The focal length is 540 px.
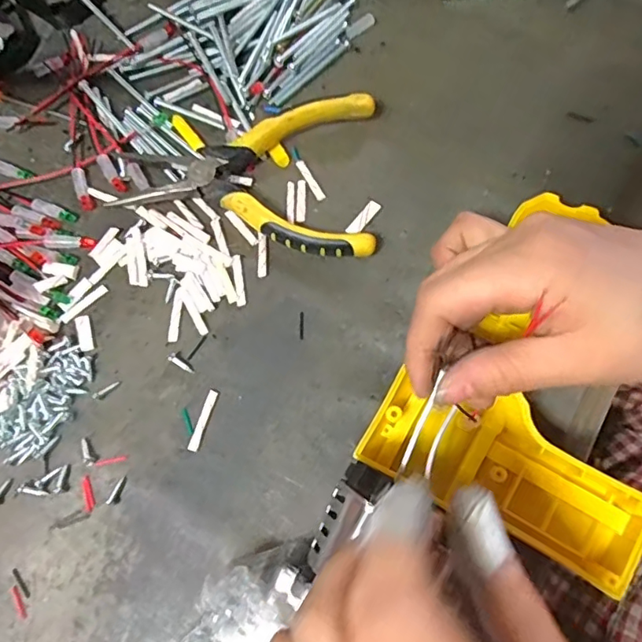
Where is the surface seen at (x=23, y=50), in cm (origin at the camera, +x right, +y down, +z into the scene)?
(-19.5, -17.7, 35.3)

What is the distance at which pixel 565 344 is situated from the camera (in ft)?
0.613

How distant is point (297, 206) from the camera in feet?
0.994

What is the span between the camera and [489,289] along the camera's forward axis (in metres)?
0.185

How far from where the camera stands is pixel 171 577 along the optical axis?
24.4cm

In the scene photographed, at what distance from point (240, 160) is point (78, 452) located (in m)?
0.176

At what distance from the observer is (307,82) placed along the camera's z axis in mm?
332

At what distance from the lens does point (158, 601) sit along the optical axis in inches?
9.52

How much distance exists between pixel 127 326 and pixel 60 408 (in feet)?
0.172

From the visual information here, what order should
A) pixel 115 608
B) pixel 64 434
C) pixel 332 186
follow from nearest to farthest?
pixel 115 608 < pixel 64 434 < pixel 332 186

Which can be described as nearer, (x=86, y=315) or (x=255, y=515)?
(x=255, y=515)

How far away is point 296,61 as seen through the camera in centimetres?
32.9

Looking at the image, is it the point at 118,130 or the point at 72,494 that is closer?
the point at 72,494

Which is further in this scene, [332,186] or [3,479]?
[332,186]

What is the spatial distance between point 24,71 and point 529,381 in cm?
35.4

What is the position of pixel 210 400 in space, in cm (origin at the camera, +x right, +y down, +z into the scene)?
(-5.5, 4.0, 26.9)

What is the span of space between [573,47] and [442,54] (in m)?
0.080

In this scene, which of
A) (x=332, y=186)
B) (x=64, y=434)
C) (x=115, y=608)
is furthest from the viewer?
(x=332, y=186)

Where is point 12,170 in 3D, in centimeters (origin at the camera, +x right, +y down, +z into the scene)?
(-18.2, -8.9, 31.9)

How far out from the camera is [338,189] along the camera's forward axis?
1.000 feet

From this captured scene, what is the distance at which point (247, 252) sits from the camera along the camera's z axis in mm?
295

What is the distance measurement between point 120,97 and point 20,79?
6.9cm

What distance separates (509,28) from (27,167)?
309mm
